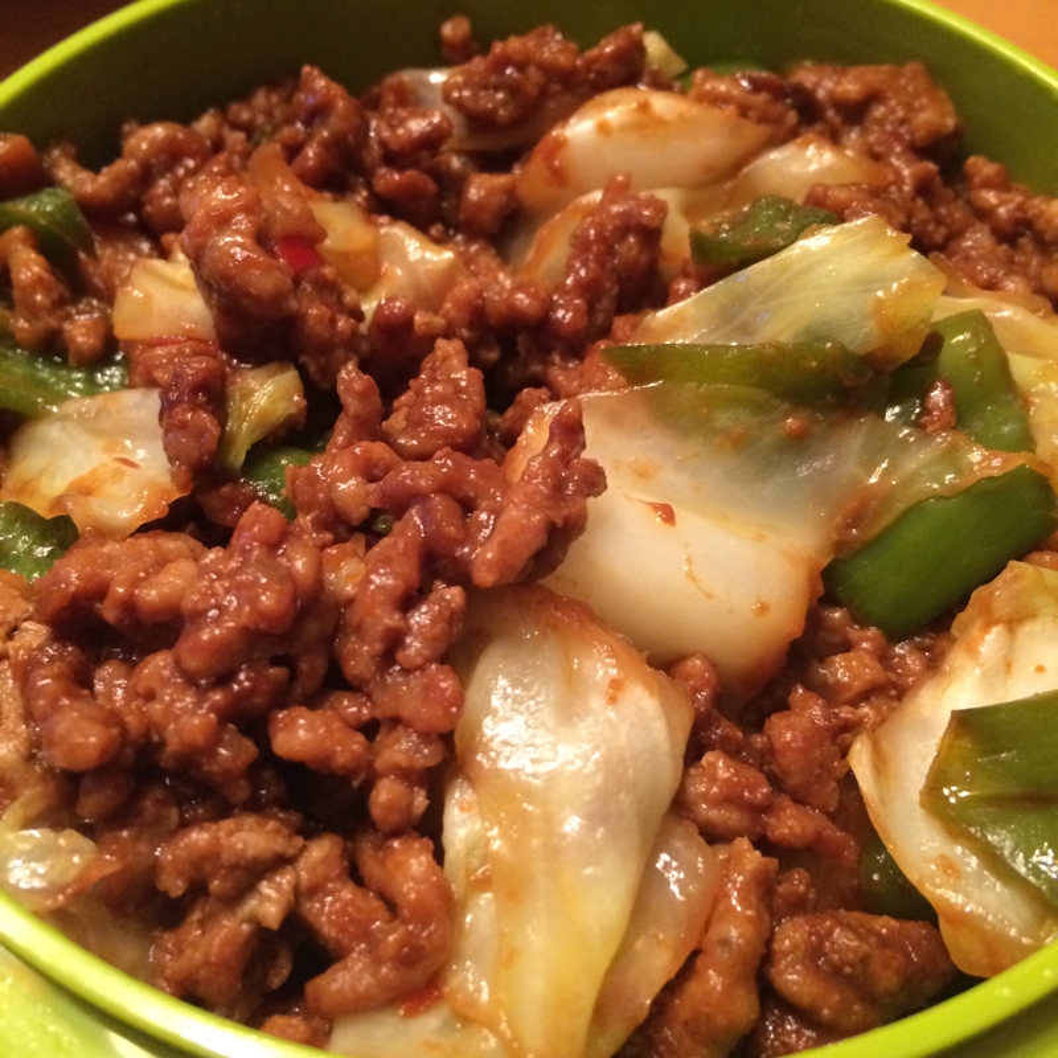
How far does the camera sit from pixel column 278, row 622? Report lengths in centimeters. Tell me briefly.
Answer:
Roughly 14.9cm from the viewpoint.
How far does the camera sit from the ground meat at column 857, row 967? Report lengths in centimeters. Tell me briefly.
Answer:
Roughly 14.9cm from the viewpoint.
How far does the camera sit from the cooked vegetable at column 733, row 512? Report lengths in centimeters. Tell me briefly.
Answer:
Roughly 17.0cm from the viewpoint.
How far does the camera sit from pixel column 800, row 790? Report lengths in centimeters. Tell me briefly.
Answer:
Roughly 15.9cm from the viewpoint.
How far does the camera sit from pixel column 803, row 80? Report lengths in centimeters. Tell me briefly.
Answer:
Roughly 21.4cm from the viewpoint.
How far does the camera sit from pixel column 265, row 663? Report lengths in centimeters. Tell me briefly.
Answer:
Roughly 15.2cm from the viewpoint.
